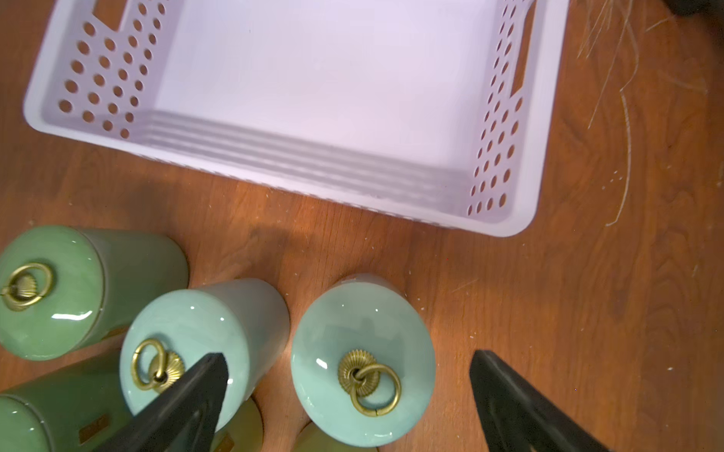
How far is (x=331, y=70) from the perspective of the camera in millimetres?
240

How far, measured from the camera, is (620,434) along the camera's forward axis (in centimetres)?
21.3

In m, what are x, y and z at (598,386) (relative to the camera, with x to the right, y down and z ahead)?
(0.187, 0.118, 0.216)

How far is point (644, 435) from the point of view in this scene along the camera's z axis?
21.2cm

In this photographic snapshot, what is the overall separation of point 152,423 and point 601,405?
297 millimetres

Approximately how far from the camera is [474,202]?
0.679 feet

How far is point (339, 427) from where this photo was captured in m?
0.134

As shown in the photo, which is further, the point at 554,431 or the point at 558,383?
the point at 558,383

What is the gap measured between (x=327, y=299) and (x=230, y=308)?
0.059 metres

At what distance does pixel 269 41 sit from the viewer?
244mm

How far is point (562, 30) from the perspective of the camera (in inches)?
6.11

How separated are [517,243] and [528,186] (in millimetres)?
92

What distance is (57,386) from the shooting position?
0.546 ft

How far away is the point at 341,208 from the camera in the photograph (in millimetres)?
232

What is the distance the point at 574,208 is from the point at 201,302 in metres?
0.289

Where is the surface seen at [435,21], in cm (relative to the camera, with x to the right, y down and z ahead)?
(6.8, -17.9, 24.0)

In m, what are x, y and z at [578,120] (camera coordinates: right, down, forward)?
(0.188, -0.087, 0.233)

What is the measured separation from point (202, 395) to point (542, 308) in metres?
0.244

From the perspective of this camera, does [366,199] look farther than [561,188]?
No

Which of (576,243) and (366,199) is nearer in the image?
(366,199)

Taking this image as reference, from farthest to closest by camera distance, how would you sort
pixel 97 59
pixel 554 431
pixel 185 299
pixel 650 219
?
pixel 650 219 > pixel 97 59 > pixel 185 299 > pixel 554 431

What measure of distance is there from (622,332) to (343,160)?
26.4 centimetres

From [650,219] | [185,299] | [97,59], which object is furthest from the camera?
[650,219]
